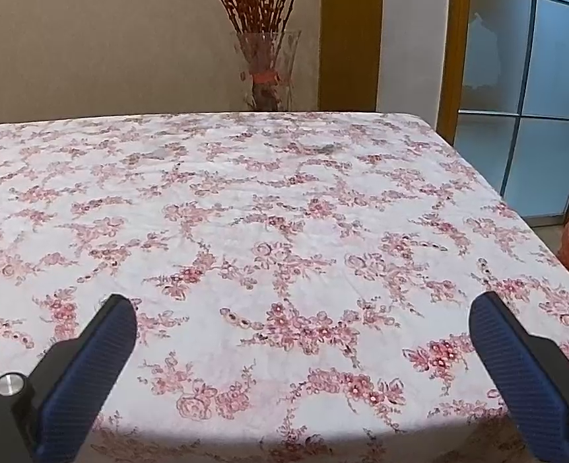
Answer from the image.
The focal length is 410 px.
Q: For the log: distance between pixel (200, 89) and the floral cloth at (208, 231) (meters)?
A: Roughly 0.797 m.
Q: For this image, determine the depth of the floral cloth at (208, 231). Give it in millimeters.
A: Roughly 372 mm.
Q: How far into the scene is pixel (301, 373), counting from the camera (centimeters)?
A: Roughly 23.8 cm.
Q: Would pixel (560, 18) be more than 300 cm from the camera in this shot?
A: No.
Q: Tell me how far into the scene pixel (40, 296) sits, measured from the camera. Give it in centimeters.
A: Roughly 28.1 cm.
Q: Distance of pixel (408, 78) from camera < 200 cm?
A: Yes.
